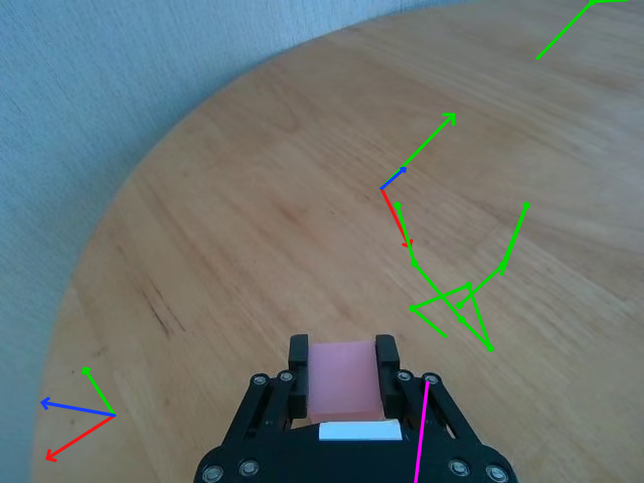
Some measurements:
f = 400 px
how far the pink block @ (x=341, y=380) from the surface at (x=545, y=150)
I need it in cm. Straight-line distance, the pink block @ (x=341, y=380) to the surface at (x=545, y=150): 21.8cm.
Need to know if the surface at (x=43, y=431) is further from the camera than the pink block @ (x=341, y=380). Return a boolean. True
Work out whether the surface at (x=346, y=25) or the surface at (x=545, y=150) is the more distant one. Out of the surface at (x=346, y=25) and the surface at (x=545, y=150), the one further from the camera is the surface at (x=346, y=25).
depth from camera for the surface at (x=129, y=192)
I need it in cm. The depth at the surface at (x=129, y=192) is 30.2cm.
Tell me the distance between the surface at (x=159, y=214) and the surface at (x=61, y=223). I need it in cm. From the surface at (x=159, y=214) to the surface at (x=61, y=223) it is 22.7cm.
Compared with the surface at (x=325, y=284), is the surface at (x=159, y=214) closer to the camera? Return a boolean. False
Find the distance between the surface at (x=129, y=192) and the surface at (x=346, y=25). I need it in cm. distance from the surface at (x=129, y=192) to the surface at (x=346, y=25) is roughly 27.8cm
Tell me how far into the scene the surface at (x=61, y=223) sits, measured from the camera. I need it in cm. The depth of the surface at (x=61, y=223) is 43.4cm.
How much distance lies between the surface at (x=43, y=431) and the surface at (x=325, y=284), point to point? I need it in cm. The vector from the surface at (x=43, y=431) to the surface at (x=325, y=284) has a length of 16.5cm.
